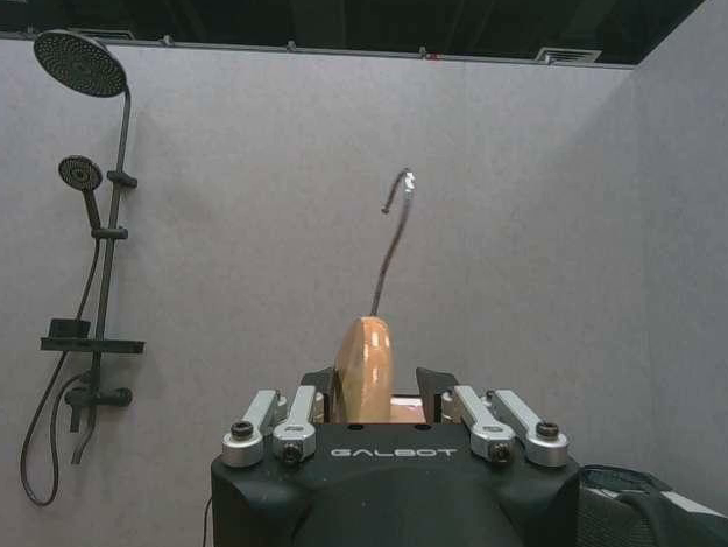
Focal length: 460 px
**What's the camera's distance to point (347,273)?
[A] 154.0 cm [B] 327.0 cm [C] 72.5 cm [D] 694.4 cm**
A

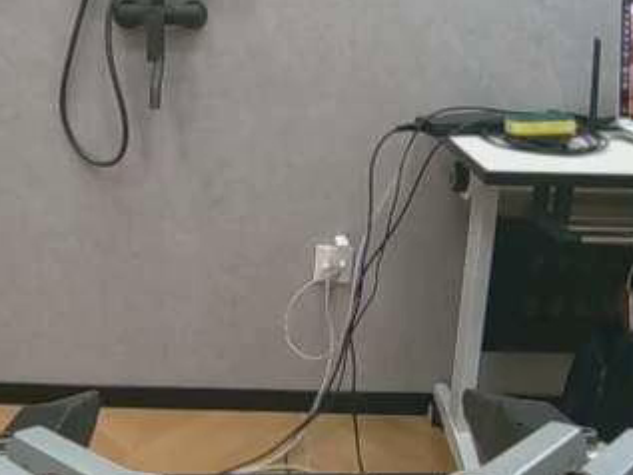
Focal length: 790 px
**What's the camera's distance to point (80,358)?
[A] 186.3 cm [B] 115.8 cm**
A

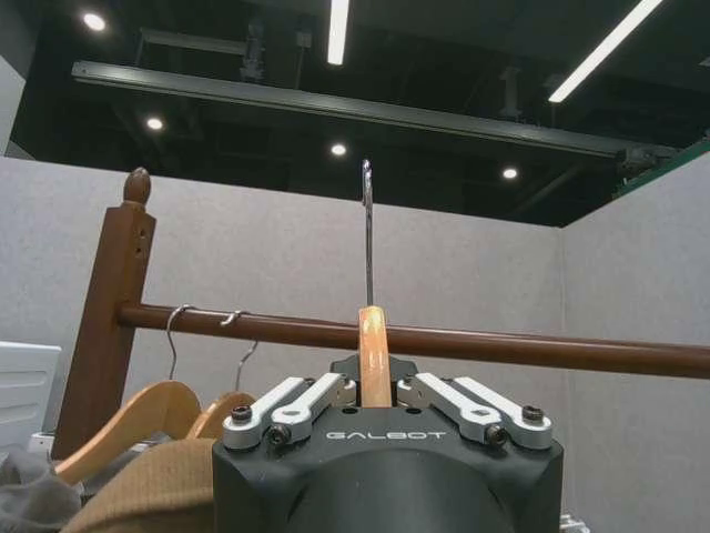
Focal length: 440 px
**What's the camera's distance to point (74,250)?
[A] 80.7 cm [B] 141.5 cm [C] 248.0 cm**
B

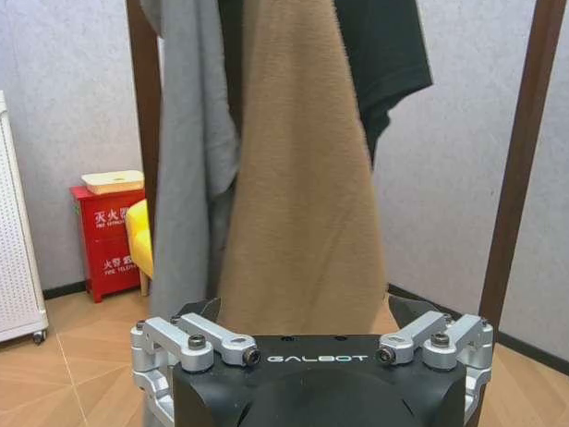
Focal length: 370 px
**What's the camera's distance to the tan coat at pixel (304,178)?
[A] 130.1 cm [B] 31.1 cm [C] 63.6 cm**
B

